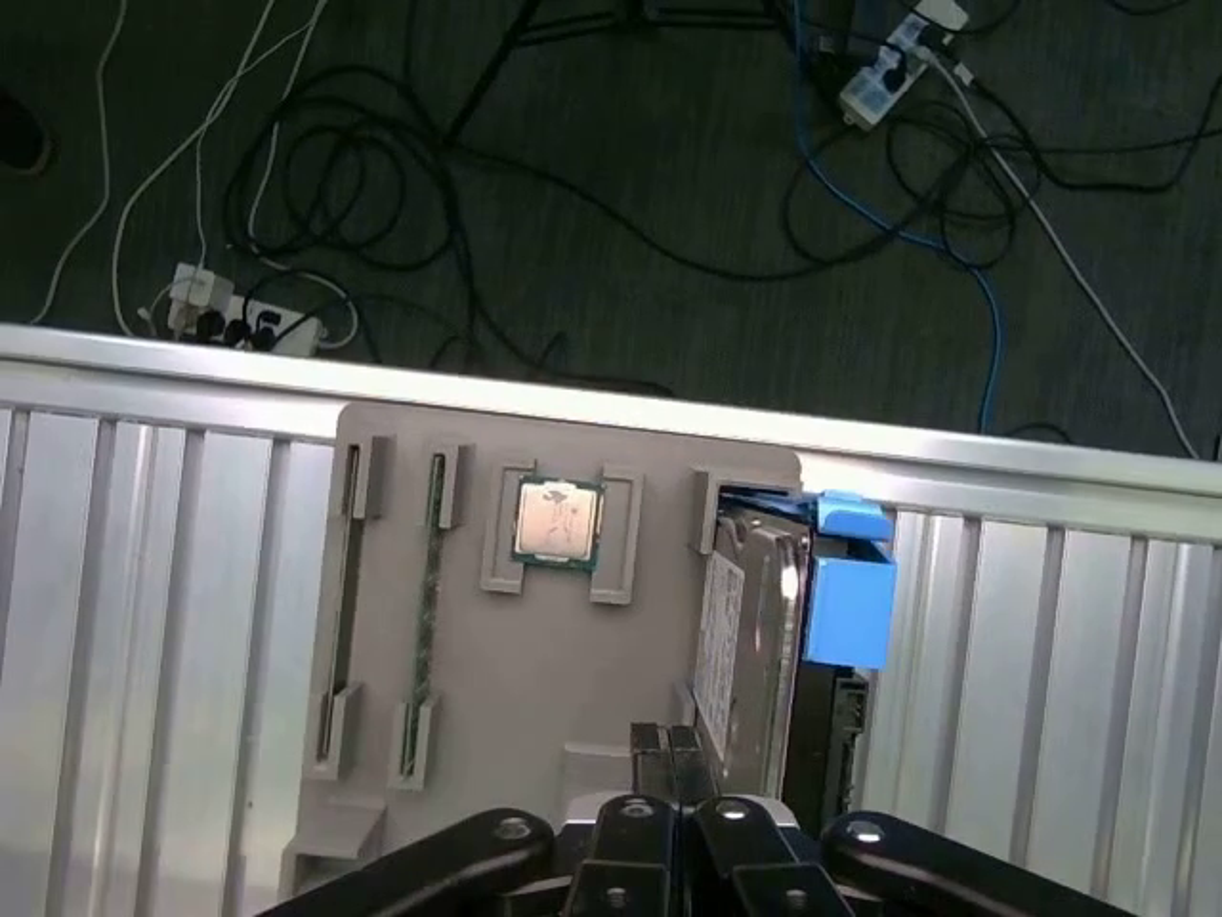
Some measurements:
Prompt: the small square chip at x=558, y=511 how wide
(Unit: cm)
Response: Roughly 3.5 centimetres.

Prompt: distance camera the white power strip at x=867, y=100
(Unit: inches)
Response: Roughly 43.6 inches.

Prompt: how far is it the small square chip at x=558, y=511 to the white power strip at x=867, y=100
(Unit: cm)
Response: Roughly 104.5 centimetres.

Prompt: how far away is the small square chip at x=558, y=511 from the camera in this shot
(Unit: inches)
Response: Roughly 12.6 inches.

